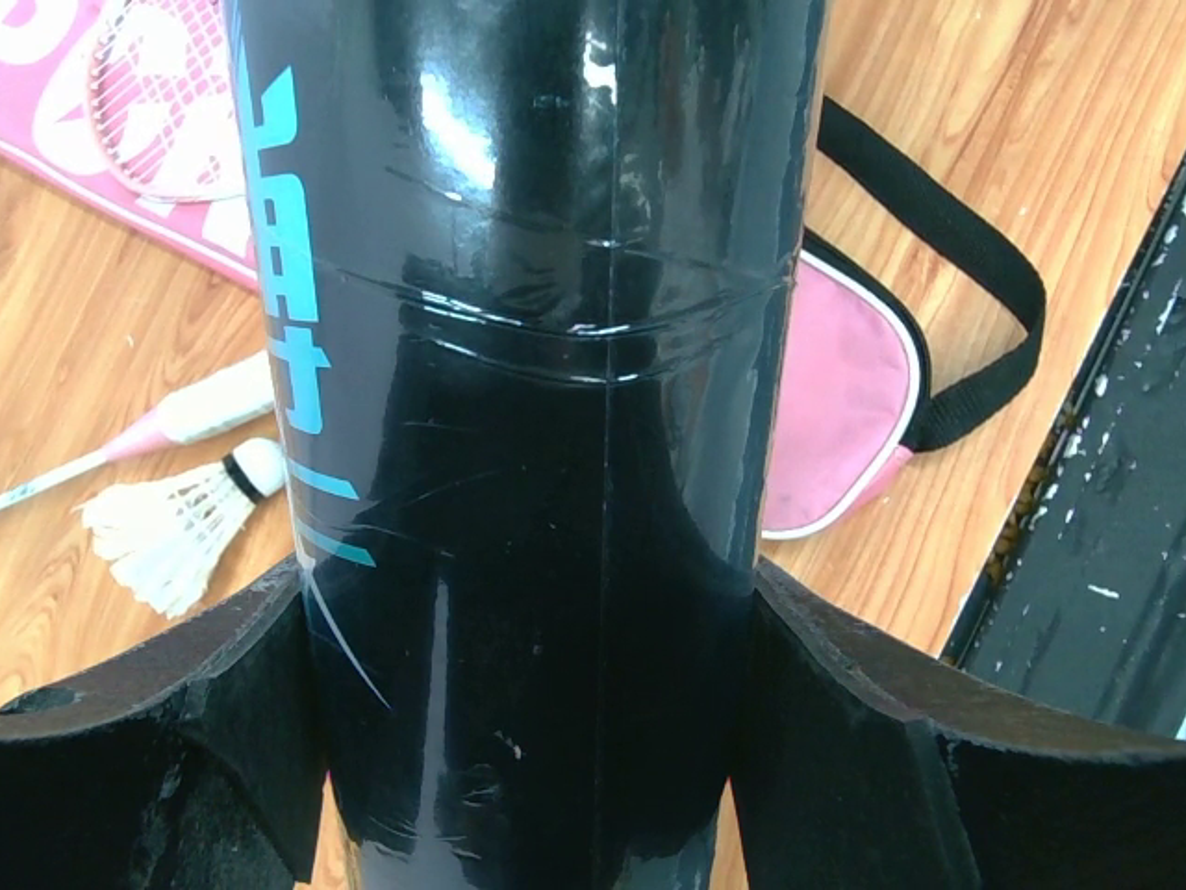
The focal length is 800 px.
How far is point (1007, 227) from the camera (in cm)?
29.5
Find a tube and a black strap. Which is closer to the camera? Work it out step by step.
Tube: pixel (525, 158), depth ≈ 7.1 cm
Black strap: pixel (934, 214), depth ≈ 29.9 cm
Compare the depths: 7.1 < 29.9
Closer: tube
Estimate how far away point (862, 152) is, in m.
0.311
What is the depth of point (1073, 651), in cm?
26.7
